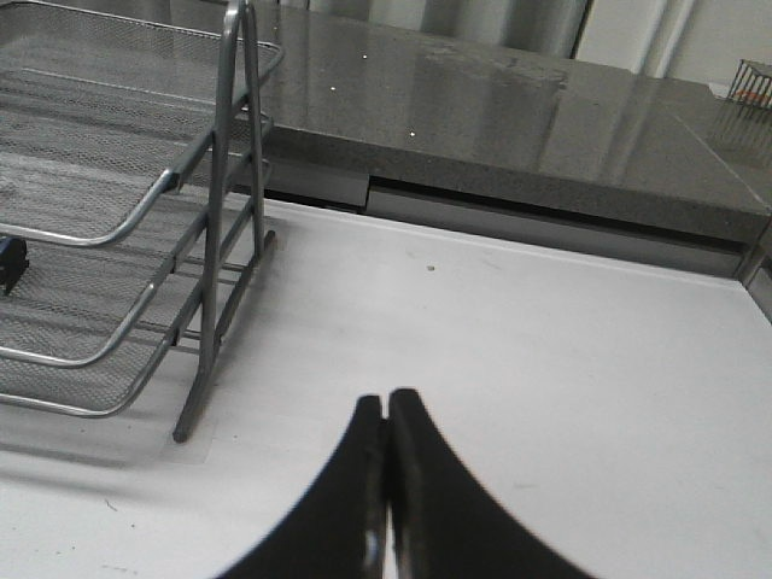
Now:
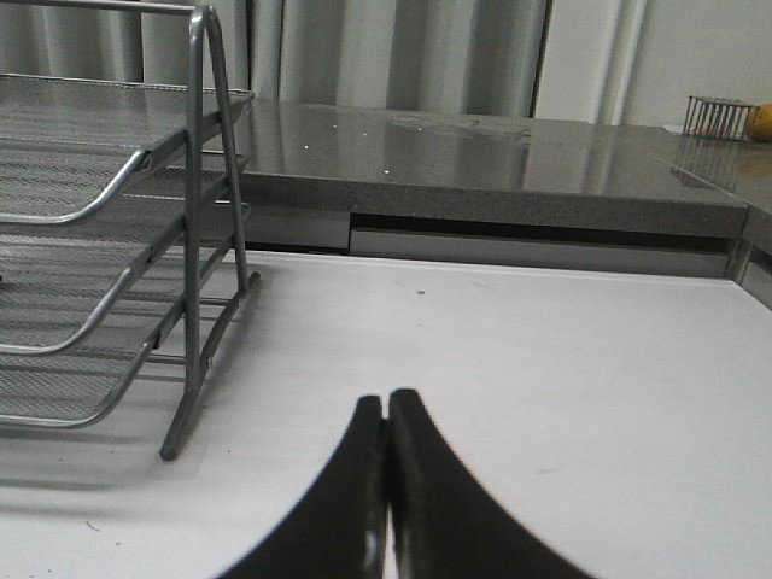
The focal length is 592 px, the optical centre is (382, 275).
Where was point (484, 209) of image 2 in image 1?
[505, 187]
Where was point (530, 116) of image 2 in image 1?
[572, 54]
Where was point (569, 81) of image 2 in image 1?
[619, 24]
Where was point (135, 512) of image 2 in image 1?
[150, 494]
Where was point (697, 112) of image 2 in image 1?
[746, 78]
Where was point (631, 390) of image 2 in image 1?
[617, 402]
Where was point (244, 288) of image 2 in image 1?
[259, 253]
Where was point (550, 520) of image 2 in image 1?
hidden
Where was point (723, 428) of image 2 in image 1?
[695, 454]
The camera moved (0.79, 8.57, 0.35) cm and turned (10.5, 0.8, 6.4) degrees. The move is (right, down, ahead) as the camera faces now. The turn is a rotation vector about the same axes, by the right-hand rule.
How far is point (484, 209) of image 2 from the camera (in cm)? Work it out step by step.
Match in image 1: (505, 187)
Lens distortion: small
Corrected for the turn = (505, 187) rotated by (-10.5, -0.8, -6.4) degrees = (491, 284)
Shift in y = 284 - 209 = 75 px
Pixels from centre = 284 - 275 = 9 px
Depth = (focal length * move down - pixels from centre * move ahead) / shift = (592 * 8.57 - 9 * 0.35) / 75 = (5073.44 - 3.15) / 75 = 5070.29 / 75 = 67.6 cm
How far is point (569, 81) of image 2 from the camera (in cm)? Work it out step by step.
Match in image 1: (619, 24)
Lens distortion: small
Corrected for the turn = (619, 24) rotated by (-10.5, -0.8, -6.4) degrees = (574, 123)
Shift in y = 123 - 81 = 42 px
Pixels from centre = 123 - 275 = -152 px
Depth = (focal length * move down - pixels from centre * move ahead) / shift = (592 * 8.57 - (-152) * 0.35) / 42 = (5073.44 - (-53.2)) / 42 = 5126.64 / 42 = 122.1 cm
